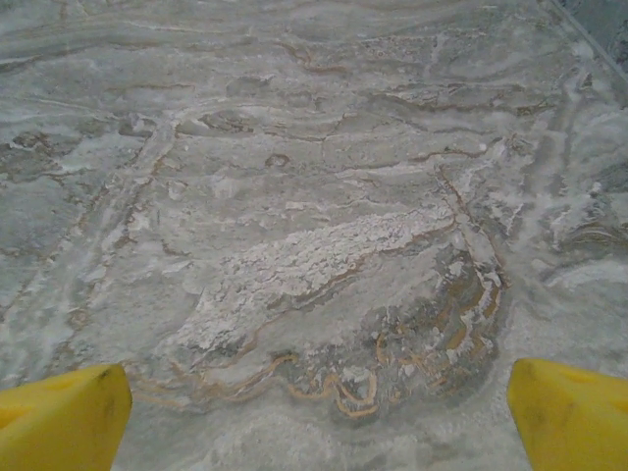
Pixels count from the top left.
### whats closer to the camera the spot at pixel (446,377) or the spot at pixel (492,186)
the spot at pixel (446,377)

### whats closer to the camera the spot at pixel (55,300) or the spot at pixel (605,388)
the spot at pixel (605,388)

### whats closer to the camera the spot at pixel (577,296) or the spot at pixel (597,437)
the spot at pixel (597,437)

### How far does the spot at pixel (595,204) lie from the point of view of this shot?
approx. 20.4 centimeters

